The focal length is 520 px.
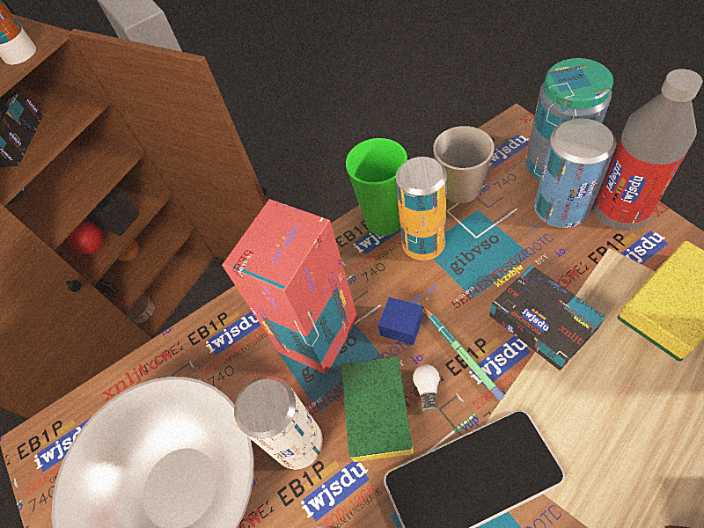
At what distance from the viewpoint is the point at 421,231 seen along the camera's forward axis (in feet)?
1.937

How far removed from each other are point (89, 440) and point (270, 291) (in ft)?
0.862

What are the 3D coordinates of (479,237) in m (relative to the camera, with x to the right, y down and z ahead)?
(0.158, -0.033, 0.654)

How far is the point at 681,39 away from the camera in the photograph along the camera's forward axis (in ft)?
6.037

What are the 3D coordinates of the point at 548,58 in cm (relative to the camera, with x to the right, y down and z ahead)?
(70.4, -73.6, 187.9)

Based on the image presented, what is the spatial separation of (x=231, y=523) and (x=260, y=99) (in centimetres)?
172.8

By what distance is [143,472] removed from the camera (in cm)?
55.0

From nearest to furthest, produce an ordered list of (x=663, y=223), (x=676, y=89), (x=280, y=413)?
(x=280, y=413)
(x=676, y=89)
(x=663, y=223)

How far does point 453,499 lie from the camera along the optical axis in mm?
494

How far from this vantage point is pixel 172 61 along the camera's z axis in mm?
898

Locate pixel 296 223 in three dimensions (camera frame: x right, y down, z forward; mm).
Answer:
(-49, -35, 456)

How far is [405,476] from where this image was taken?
51.0cm

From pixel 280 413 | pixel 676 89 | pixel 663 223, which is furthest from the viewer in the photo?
pixel 663 223

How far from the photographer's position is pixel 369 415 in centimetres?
52.6

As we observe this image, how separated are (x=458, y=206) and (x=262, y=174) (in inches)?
46.94

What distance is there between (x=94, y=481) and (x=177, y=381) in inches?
4.98

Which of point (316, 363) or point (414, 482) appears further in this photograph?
point (316, 363)

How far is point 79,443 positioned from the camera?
20.38 inches

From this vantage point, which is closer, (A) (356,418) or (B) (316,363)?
(A) (356,418)

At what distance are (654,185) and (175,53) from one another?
2.468 ft

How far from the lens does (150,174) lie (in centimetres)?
132.0

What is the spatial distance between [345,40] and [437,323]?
1.790 metres
